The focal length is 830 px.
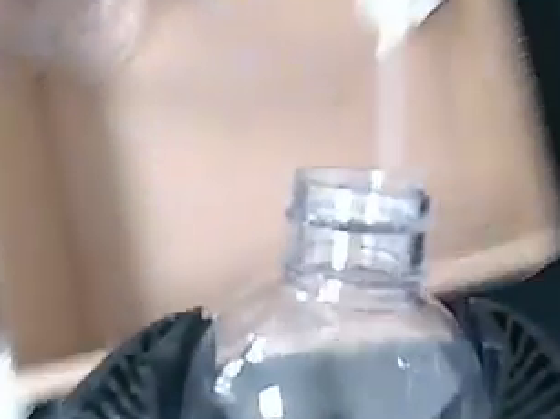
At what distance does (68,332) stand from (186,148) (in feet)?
0.23

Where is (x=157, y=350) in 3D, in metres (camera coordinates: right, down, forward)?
(-0.017, 0.020, 0.118)

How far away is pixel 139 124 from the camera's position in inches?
11.46

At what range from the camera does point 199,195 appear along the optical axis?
28.5 centimetres

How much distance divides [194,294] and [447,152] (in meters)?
0.10

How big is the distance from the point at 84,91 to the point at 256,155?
2.54 inches

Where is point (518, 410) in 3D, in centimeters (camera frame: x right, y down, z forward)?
(3.0, 2.5, 10.2)

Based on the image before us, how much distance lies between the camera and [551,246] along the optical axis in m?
0.22

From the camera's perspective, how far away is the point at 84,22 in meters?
0.29

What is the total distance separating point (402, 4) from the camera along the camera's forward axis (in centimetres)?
27.2

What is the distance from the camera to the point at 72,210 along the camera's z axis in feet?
0.95

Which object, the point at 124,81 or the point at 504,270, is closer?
the point at 504,270

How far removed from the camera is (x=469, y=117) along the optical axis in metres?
0.27

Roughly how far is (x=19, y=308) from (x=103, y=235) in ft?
0.14

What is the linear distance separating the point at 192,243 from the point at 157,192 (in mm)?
21

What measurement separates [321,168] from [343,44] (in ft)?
0.14

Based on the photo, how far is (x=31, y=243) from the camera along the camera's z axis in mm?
268

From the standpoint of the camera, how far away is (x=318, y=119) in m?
0.28

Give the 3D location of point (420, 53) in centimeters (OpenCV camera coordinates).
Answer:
(4.7, -5.2, 27.3)
